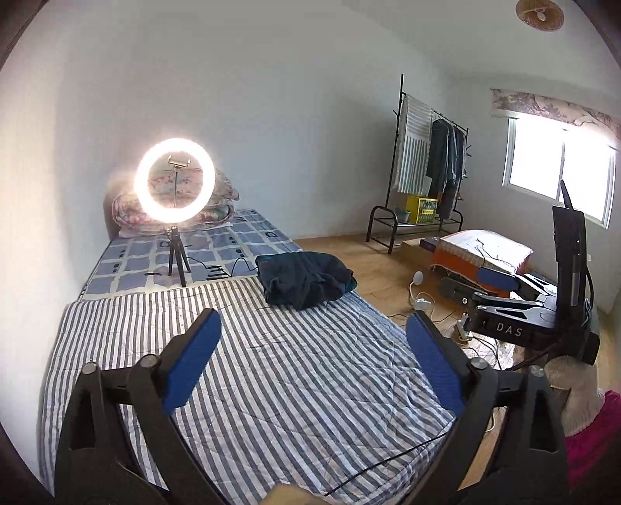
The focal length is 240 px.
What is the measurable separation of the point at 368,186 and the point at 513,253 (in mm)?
1627

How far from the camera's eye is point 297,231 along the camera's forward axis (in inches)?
85.84

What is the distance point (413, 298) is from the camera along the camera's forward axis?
57.66 inches

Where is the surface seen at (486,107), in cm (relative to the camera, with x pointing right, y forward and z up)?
(251.1, 227.3, 201.3)

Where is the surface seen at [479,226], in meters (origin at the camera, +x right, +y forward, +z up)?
(2.356, 2.747, 0.292)

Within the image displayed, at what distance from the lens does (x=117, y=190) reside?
1062 mm

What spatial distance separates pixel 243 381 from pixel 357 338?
322mm

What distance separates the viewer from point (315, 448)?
30.7 cm

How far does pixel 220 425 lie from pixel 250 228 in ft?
3.967

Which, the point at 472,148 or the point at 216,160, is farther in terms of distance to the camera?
the point at 472,148

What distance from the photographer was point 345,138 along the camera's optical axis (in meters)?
2.043

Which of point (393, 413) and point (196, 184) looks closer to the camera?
point (393, 413)

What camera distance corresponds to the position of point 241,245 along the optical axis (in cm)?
114.0

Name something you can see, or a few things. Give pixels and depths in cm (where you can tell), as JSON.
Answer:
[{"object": "checked sheet", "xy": [217, 248], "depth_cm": 106.7}, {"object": "striped quilt", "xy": [248, 373], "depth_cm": 45.7}, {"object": "lit ring light", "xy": [174, 186]}, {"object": "dark garment", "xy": [304, 279], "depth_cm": 75.9}]

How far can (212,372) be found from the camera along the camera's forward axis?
0.436 meters

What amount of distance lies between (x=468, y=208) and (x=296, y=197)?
248.7cm

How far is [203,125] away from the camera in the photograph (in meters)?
1.429

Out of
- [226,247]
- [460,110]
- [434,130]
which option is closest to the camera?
[226,247]
